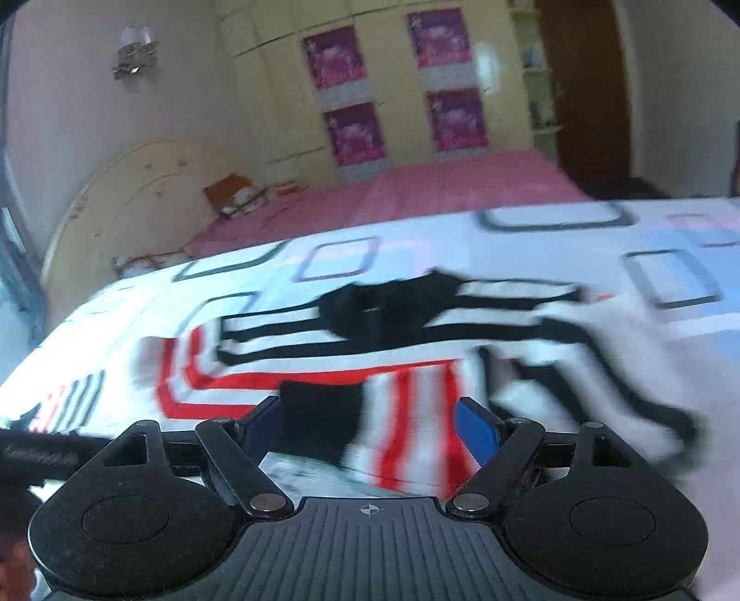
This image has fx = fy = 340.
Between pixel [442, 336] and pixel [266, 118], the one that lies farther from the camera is pixel [266, 118].
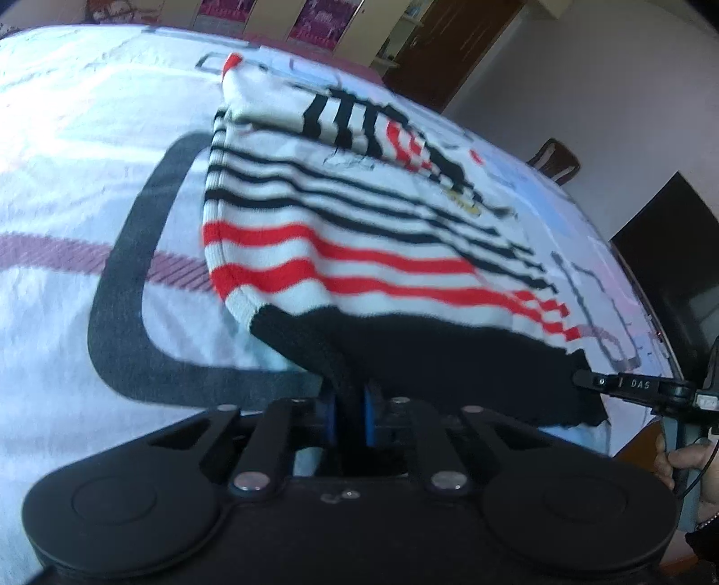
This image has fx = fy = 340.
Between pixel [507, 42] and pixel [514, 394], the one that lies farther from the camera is pixel [507, 42].
